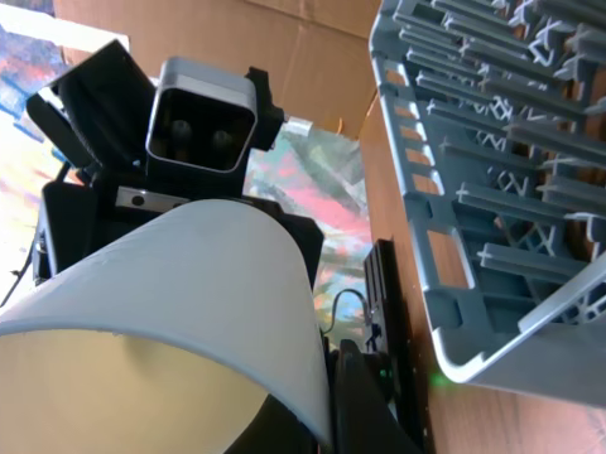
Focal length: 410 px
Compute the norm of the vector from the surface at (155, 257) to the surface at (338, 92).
Somewhere around 80.5 centimeters.
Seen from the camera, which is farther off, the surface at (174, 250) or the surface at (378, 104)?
The surface at (378, 104) is more distant.
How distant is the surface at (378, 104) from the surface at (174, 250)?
Close to 77.3 centimeters.
